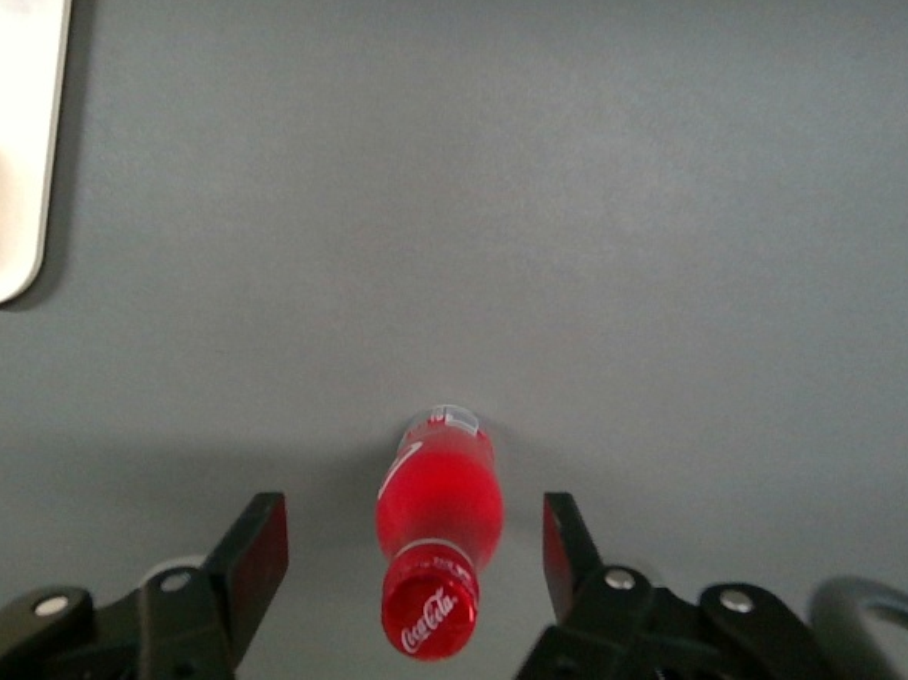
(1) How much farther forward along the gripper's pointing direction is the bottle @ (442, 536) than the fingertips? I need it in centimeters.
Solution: 3.1
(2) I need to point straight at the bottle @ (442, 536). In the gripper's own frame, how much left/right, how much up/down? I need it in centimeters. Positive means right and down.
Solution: (0.9, 2.3)
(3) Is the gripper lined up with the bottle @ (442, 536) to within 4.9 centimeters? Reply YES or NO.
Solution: YES
